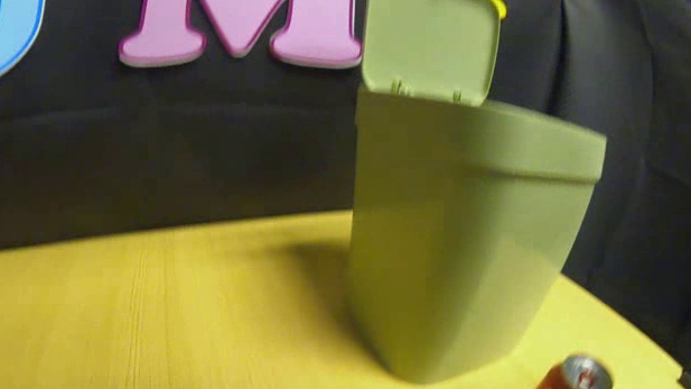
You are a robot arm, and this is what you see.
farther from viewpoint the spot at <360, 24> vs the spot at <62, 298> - The spot at <360, 24>
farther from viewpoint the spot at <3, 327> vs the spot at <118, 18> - The spot at <118, 18>
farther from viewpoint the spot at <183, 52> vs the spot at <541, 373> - The spot at <183, 52>
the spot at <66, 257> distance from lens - 0.423 m
